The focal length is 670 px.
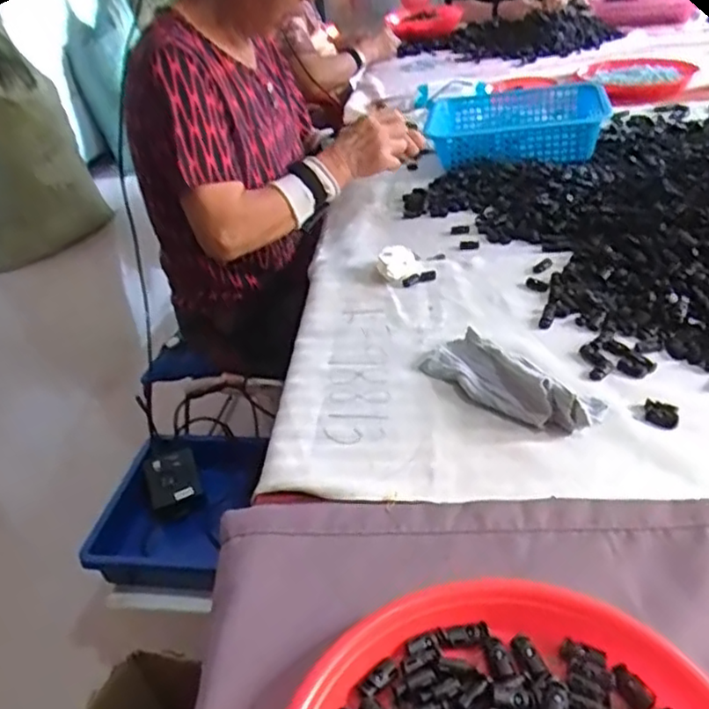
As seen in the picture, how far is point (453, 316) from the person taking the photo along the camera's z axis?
2.553 feet

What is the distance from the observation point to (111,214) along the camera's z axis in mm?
2274

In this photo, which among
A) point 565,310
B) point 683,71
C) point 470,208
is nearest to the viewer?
point 565,310

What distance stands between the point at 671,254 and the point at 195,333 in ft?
2.41

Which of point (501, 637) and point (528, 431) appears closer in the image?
point (501, 637)

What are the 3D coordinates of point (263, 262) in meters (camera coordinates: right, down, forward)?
(-0.138, -0.140, 1.017)

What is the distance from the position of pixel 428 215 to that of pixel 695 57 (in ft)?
3.94

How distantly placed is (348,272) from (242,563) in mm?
474

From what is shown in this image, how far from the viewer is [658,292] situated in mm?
725

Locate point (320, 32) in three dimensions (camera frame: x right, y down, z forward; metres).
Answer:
(-0.094, -0.894, 1.859)

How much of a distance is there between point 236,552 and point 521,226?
62.7 centimetres

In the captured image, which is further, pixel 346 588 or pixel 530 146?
pixel 530 146

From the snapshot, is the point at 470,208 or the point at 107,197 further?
the point at 107,197

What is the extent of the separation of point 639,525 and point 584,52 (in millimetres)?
1706

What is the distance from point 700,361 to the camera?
65.6 centimetres

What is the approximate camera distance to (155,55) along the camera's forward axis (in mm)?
846

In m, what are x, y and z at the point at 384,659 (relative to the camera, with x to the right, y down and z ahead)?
(0.019, 0.194, 0.427)

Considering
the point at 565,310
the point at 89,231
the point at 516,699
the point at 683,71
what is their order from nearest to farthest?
the point at 516,699
the point at 565,310
the point at 683,71
the point at 89,231

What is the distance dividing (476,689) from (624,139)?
1007 millimetres

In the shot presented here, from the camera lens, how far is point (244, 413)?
4.875ft

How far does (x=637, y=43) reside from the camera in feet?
6.07

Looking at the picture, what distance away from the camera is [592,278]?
0.79 metres

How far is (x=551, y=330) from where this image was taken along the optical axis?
0.73 meters
